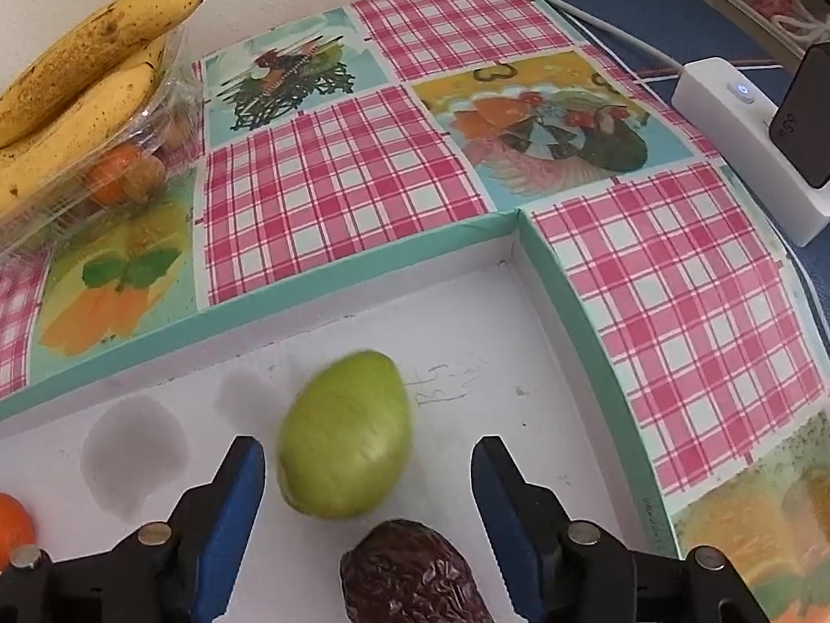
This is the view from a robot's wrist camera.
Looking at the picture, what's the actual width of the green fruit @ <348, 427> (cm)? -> 4 cm
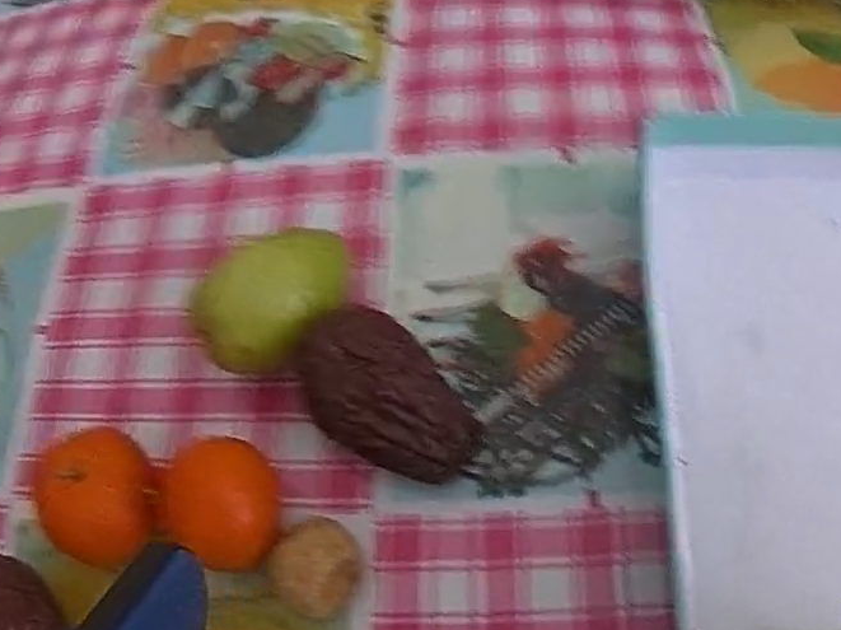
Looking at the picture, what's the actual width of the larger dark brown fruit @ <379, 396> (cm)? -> 3 cm
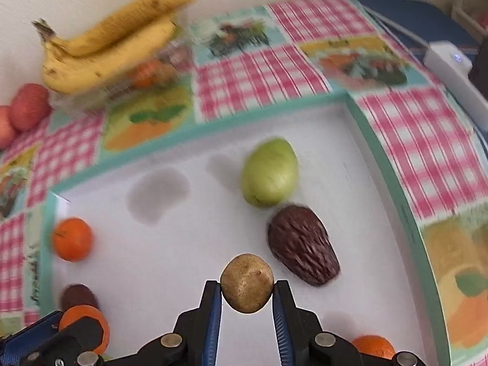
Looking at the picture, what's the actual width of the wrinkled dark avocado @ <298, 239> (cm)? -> 3 cm
